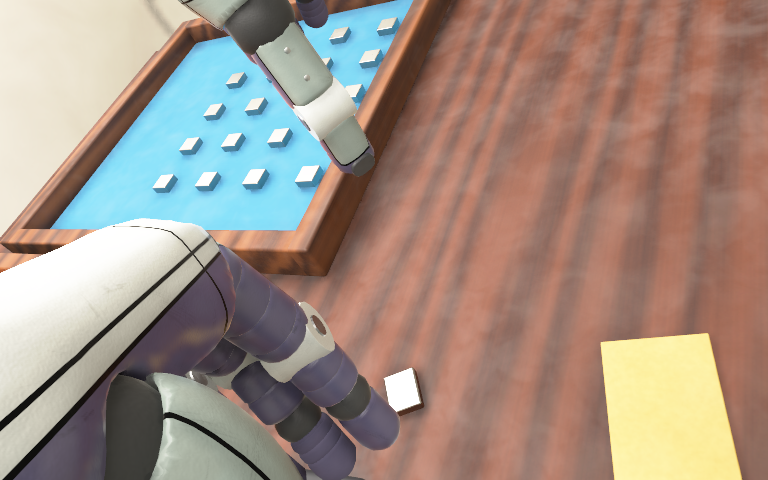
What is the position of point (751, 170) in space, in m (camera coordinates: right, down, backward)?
(0.332, -0.063, -0.548)

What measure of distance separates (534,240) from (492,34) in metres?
0.389

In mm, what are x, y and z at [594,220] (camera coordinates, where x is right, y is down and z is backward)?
(202, -19, -582)

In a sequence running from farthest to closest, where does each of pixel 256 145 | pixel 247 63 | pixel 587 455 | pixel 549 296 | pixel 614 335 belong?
pixel 247 63 → pixel 256 145 → pixel 549 296 → pixel 614 335 → pixel 587 455

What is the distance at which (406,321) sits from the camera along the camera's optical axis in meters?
0.595

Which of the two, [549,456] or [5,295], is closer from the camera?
[5,295]

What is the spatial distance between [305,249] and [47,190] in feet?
1.935

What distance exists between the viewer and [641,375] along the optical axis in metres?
0.468

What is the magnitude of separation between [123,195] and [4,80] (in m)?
1.327

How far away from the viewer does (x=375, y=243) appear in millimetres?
682

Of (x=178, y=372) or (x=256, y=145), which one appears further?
(x=256, y=145)

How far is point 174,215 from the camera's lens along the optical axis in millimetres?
858

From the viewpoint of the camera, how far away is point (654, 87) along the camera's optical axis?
0.663 m

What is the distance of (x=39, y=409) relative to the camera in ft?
0.207

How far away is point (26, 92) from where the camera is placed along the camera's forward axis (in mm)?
1985

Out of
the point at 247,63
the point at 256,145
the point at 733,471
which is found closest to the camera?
the point at 733,471

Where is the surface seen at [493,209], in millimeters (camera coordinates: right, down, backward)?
(116, -32, -643)

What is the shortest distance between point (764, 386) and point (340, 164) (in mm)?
379

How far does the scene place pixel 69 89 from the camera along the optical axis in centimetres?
211.3

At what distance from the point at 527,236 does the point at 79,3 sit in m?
2.130

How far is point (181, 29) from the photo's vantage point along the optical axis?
1224 mm

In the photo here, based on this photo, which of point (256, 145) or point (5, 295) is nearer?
point (5, 295)

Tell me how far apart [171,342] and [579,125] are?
644mm
